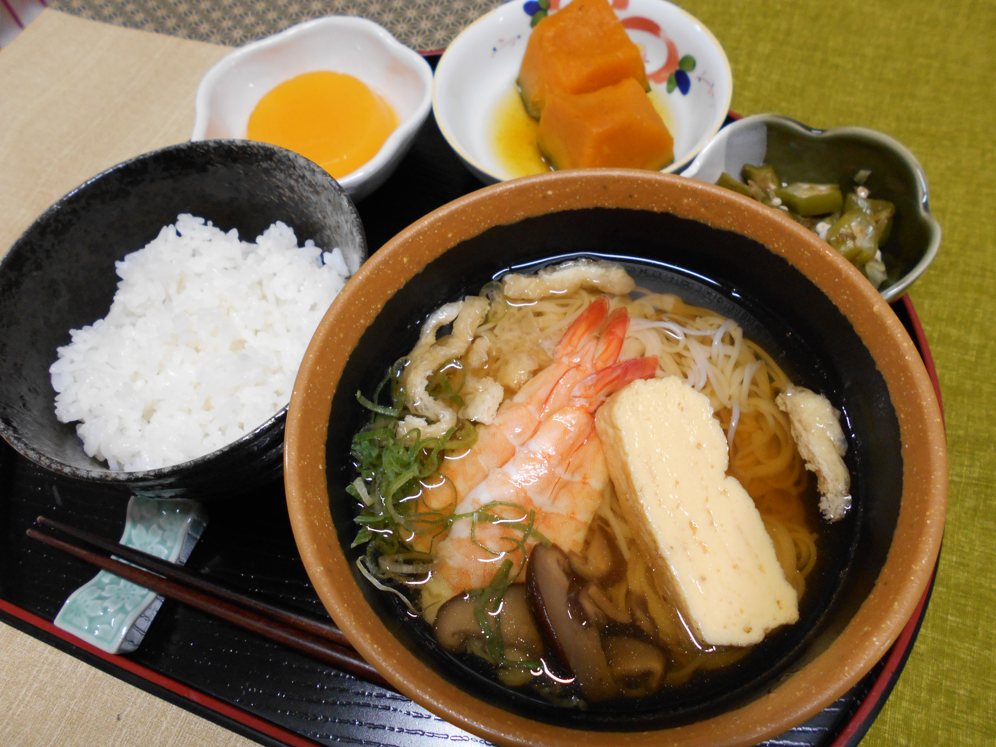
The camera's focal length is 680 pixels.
I'd like to know the width of the wooden chopstick seen at (224, 610). [centimeters]

0.8 centimetres

Determine the length of the cooked shrimp seen at (532, 493).
(1) 20.8 centimetres
(2) 4.8 centimetres
(3) 2.3 centimetres
(4) 10.0 centimetres

4

wondering how long the shiitake mushroom slice seen at (568, 622) is
(1) 4.4 centimetres
(2) 2.2 centimetres
(3) 9.1 centimetres

1

How long is the small white dish with orange liquid seen at (322, 98) please?
(1) 10.1 centimetres
(2) 15.9 centimetres

1

